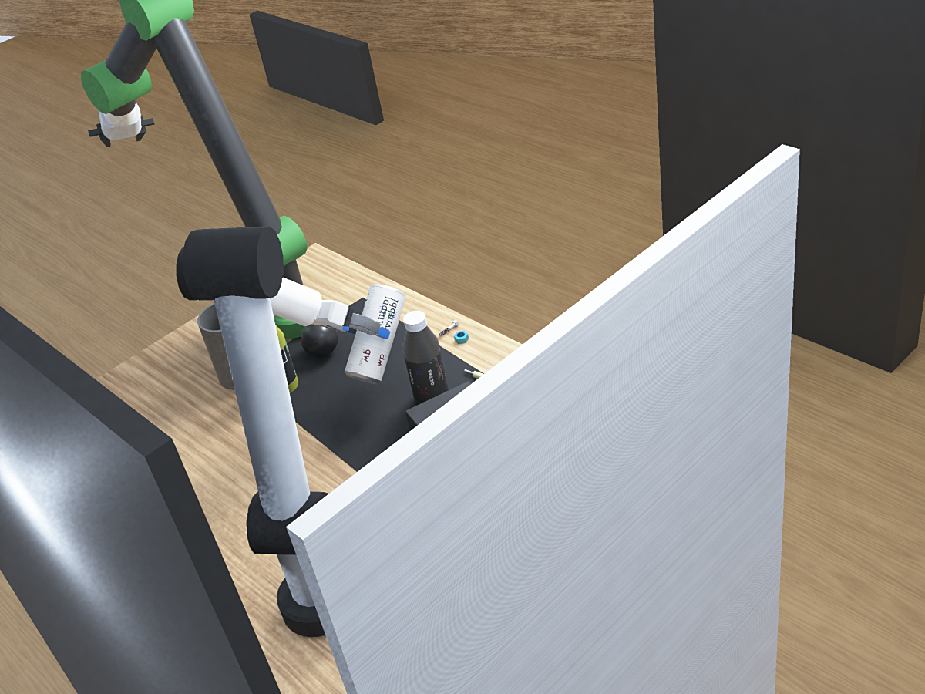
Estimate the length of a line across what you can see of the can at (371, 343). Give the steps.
Actual size ~ 13.6 cm
Edge pixels: (361, 380), (389, 287)
Size in the image = sqrt((389 - 361)**2 + (380 - 287)**2) = 97 px
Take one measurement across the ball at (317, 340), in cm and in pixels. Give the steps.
Actual size ~ 5.4 cm
Edge pixels: (301, 335), (335, 347)
Size in the image = sqrt((335 - 301)**2 + (347 - 335)**2) = 36 px
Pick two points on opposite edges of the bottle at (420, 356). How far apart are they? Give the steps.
Actual size ~ 4.9 cm
Edge pixels: (405, 360), (440, 352)
Size in the image = sqrt((440 - 405)**2 + (360 - 352)**2) = 36 px
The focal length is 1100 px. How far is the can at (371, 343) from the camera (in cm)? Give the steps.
Distance = focal length * actual size / size in the image = 1100 * 13.6 / 97 = 154.2 cm
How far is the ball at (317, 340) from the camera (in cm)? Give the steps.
Distance = focal length * actual size / size in the image = 1100 * 5.4 / 36 = 165.0 cm
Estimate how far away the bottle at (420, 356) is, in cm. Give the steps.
Distance = focal length * actual size / size in the image = 1100 * 4.9 / 36 = 149.7 cm
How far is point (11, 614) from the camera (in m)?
2.536
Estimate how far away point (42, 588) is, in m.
1.458
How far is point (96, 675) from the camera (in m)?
1.553
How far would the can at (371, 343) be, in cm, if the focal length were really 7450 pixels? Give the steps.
Distance = focal length * actual size / size in the image = 7450 * 13.6 / 97 = 1044.5 cm
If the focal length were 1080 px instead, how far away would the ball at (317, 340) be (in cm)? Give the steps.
Distance = focal length * actual size / size in the image = 1080 * 5.4 / 36 = 162.0 cm
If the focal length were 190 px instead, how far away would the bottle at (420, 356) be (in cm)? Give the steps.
Distance = focal length * actual size / size in the image = 190 * 4.9 / 36 = 25.9 cm
